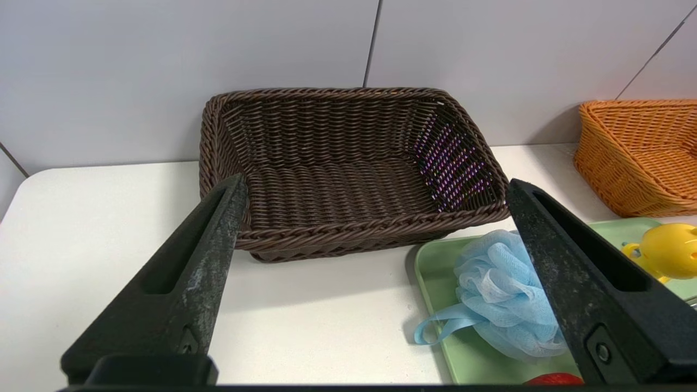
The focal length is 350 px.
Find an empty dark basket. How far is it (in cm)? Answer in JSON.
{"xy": [348, 175], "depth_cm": 45.7}
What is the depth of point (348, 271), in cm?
38.2
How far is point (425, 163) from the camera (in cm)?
47.0
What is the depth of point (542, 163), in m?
0.546
